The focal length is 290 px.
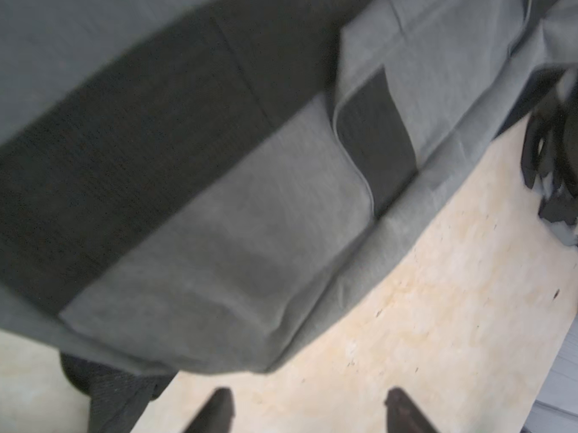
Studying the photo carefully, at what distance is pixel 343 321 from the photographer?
24.4 centimetres

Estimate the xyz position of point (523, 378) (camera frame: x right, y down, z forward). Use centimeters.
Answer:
(43.8, 28.4, 51.7)

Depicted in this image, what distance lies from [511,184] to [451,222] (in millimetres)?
113

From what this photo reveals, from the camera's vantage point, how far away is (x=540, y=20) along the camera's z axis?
0.198 m

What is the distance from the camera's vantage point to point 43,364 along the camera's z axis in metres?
0.145

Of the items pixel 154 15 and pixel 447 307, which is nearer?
pixel 154 15

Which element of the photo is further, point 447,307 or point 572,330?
point 572,330

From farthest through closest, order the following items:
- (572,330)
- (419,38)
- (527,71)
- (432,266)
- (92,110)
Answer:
(572,330) → (432,266) → (527,71) → (419,38) → (92,110)

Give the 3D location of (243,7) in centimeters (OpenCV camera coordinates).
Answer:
(-1.7, -7.5, 11.2)

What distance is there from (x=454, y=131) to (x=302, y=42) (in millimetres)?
109

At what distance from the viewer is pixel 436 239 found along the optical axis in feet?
0.940

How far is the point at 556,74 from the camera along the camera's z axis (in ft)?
0.791

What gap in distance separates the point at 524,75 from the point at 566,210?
24.7 centimetres

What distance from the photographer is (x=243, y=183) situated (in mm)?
122

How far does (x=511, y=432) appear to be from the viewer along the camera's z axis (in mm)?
553

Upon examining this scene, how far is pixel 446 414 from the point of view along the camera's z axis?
1.287ft

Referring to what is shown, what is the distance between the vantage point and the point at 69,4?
9.8cm

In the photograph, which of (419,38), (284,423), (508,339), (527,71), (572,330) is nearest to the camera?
(419,38)

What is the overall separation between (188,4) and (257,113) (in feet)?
0.139

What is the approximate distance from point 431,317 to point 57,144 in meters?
0.347

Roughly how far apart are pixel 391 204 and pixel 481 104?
0.090m

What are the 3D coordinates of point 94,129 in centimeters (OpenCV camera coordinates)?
(-6.8, -2.8, 10.2)

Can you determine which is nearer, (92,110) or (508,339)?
(92,110)
